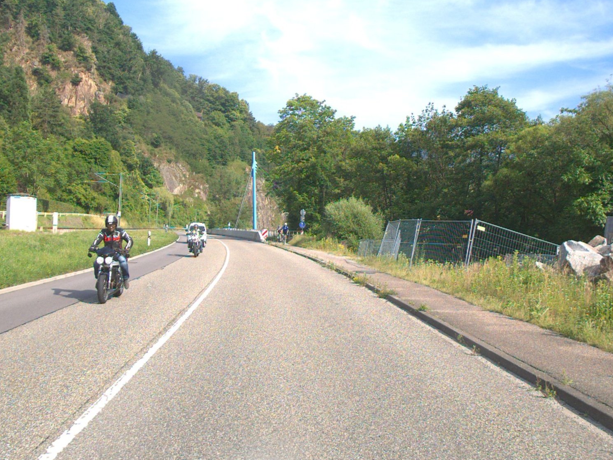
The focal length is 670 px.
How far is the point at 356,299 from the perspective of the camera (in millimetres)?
14573

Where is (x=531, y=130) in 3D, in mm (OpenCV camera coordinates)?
(15242, -6442, 45380)

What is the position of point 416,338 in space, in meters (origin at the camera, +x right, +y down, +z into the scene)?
(1.56, 1.46, 9.44)

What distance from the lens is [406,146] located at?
218 feet

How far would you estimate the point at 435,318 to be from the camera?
11080 millimetres

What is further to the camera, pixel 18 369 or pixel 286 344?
pixel 286 344

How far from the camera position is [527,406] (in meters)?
5.92

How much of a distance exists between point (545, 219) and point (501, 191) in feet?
11.8

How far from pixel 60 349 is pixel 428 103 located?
5386 centimetres

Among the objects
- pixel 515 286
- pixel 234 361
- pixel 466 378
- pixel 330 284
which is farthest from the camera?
pixel 330 284

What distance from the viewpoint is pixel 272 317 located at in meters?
11.6

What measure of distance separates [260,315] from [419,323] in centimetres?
274

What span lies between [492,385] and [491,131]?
45.0 meters

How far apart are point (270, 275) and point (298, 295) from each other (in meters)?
6.12

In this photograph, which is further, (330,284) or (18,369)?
(330,284)

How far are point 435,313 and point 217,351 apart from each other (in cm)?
477

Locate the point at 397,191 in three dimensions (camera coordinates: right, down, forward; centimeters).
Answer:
(889, -362, 6551)

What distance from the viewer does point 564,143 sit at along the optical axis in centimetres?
3774

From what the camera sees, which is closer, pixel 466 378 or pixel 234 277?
pixel 466 378

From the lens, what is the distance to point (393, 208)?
2480 inches

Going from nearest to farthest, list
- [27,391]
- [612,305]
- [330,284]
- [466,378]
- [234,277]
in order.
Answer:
[27,391] → [466,378] → [612,305] → [330,284] → [234,277]

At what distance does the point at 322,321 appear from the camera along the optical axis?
1118cm

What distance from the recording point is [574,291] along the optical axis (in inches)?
509
